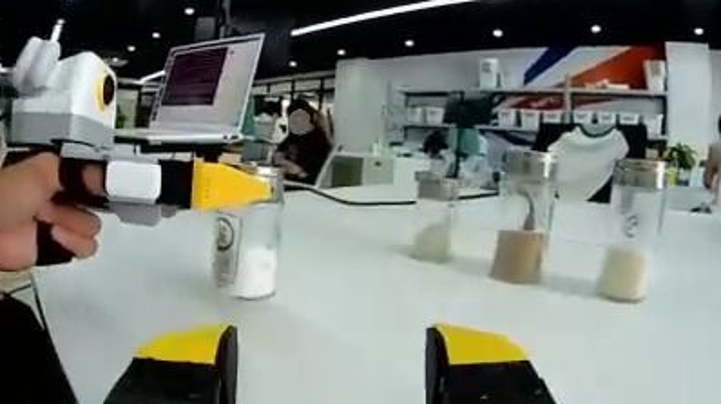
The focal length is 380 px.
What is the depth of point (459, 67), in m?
5.470
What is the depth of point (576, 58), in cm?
439.5
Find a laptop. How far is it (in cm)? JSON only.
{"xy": [200, 107], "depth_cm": 88.6}
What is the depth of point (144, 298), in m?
0.238
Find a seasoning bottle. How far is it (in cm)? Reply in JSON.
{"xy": [529, 171], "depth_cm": 30.9}
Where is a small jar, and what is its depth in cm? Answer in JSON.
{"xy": [249, 230], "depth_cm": 26.9}
